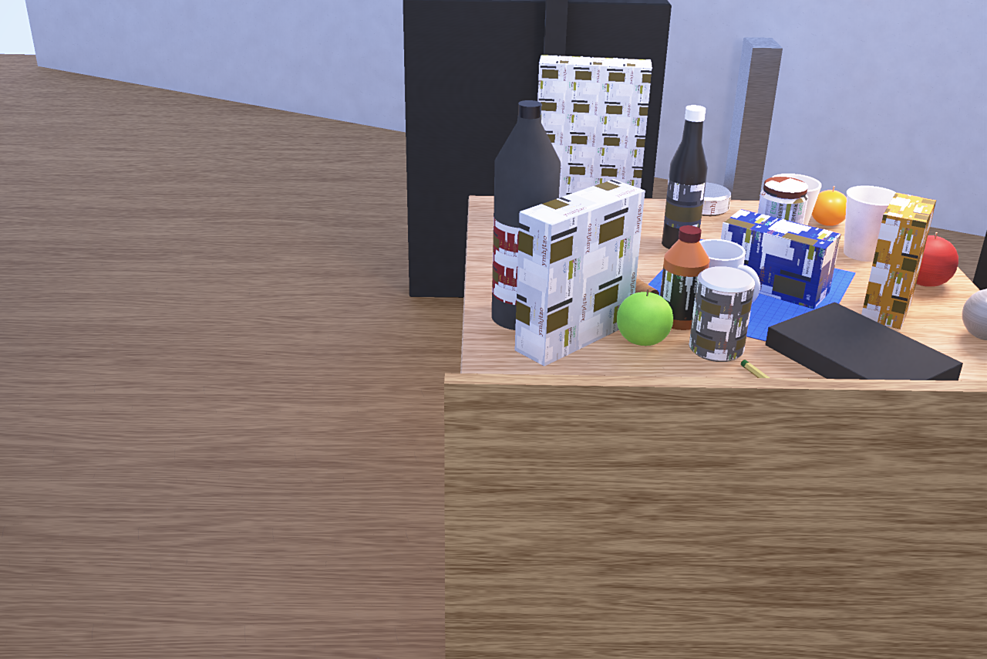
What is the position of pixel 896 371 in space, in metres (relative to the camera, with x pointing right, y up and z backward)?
(0.511, -0.053, -1.290)

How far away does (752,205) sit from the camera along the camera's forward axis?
1861mm

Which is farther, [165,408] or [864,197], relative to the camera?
[165,408]

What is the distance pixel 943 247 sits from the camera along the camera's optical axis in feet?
5.039

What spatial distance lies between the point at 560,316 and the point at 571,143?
1.520 ft

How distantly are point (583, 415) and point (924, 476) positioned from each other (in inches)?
14.52

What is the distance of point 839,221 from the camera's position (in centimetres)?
176.2

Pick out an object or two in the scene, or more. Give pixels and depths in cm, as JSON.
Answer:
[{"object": "can", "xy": [721, 313], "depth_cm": 132.3}, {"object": "box", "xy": [595, 117], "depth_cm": 165.9}]

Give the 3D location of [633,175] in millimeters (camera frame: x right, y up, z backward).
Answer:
(234, 257, -1699)

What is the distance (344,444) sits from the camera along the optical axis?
2.532 m

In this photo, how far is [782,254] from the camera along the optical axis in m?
1.493

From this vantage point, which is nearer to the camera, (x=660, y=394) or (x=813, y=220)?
(x=660, y=394)

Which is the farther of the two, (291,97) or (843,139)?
(291,97)

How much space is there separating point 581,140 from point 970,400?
32.71 inches

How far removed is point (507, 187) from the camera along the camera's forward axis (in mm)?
1333

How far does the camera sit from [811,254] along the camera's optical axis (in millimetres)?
1467

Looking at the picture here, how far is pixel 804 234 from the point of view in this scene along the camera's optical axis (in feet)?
4.900

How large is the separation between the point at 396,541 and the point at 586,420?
1.281 meters
